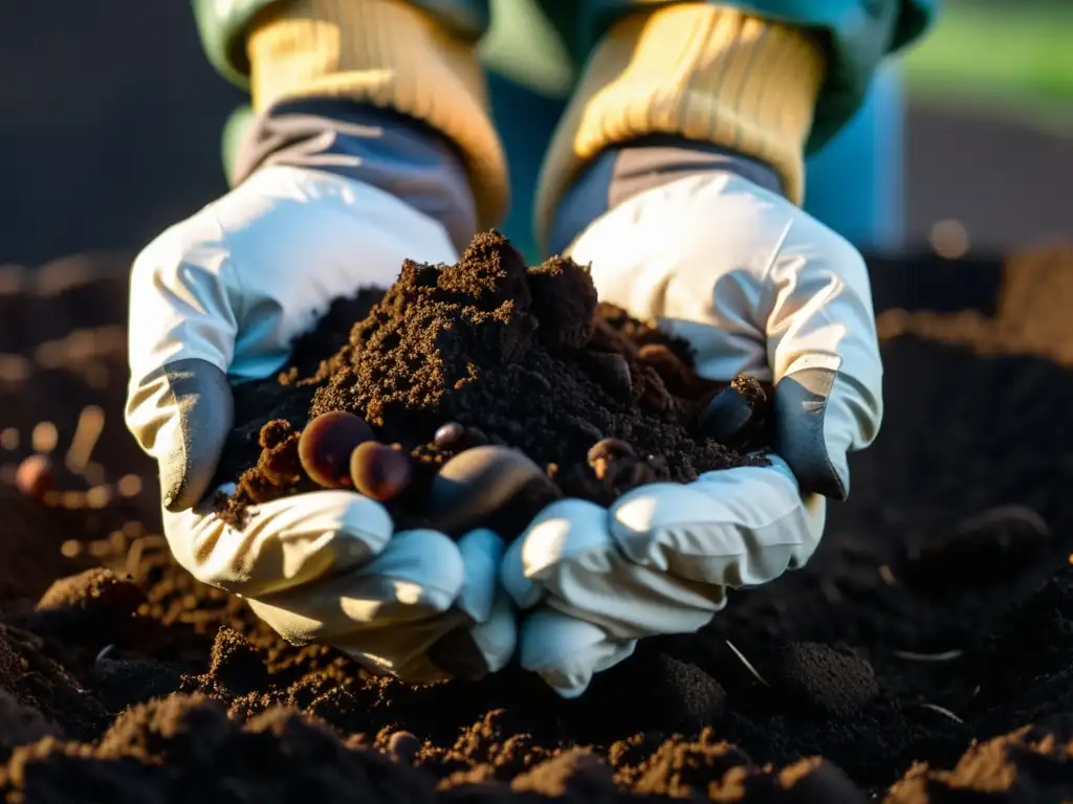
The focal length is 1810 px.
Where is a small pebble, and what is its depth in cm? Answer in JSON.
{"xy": [481, 487], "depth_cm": 51.3}
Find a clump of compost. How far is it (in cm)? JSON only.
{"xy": [483, 395], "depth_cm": 54.2}
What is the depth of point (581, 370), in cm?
57.2
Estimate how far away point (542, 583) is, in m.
0.501
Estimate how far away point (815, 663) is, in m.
0.580
